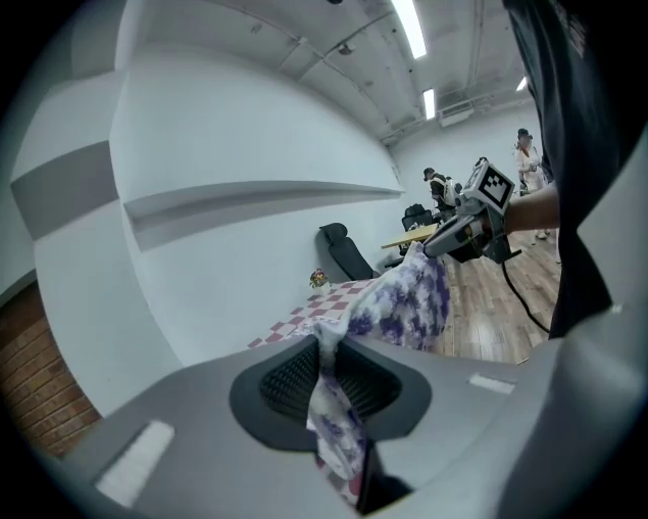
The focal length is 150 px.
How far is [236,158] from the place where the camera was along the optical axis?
25.02 inches

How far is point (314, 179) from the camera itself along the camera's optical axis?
3.473 feet

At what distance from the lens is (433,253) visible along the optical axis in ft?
0.76

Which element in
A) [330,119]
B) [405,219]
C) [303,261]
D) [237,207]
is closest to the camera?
[237,207]

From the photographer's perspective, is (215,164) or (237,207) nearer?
(215,164)

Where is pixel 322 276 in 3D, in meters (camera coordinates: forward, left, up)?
(0.870, 0.006, -0.096)

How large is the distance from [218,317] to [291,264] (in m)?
0.51

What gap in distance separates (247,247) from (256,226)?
146 mm

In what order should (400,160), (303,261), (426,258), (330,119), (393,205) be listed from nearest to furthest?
(426,258)
(303,261)
(330,119)
(393,205)
(400,160)

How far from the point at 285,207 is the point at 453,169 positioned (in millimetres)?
4603

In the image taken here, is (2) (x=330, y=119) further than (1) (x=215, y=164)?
Yes

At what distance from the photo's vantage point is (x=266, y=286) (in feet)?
2.67

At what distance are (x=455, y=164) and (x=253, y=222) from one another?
192.94 inches

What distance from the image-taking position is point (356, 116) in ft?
7.78

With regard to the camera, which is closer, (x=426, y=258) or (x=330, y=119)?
(x=426, y=258)

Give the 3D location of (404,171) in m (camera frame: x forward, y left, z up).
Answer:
(3.753, -2.301, 2.520)

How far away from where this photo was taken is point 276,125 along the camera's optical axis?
0.88 metres

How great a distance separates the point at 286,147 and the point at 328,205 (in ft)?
2.06

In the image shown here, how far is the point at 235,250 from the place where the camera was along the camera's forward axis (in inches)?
28.74

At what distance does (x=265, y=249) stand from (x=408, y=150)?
486.9cm

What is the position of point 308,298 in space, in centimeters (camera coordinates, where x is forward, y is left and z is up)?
(93.5, 9.5, -24.4)

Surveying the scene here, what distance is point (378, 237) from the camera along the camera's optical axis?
205.9cm

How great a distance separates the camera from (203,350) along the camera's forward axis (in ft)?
1.69
